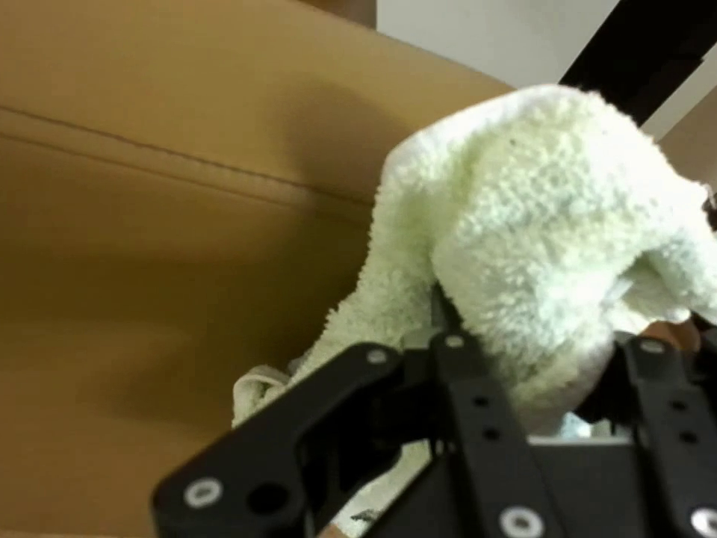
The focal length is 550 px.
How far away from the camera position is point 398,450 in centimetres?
12.8

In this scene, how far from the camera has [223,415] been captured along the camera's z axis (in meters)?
0.262

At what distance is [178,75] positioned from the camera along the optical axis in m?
0.176

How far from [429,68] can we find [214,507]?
0.647 feet

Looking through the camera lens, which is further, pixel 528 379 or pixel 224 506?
pixel 528 379

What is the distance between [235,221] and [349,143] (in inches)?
1.86

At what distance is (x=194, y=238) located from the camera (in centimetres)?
18.0

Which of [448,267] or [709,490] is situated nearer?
[709,490]

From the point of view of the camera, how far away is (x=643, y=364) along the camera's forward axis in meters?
0.115

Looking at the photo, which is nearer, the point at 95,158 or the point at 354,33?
the point at 95,158

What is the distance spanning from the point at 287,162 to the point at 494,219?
0.076 m

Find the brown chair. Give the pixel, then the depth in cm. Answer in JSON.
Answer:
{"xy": [95, 246], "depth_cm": 17.9}

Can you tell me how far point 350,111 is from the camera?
0.197 meters

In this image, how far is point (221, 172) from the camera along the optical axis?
169 mm

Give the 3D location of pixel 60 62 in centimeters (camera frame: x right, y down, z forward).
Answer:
(-8.5, -5.9, 16.2)

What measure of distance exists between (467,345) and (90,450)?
0.226 metres

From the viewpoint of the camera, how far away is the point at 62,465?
0.281 metres

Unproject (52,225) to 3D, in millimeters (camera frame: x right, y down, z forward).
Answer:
(-93, -13, 172)
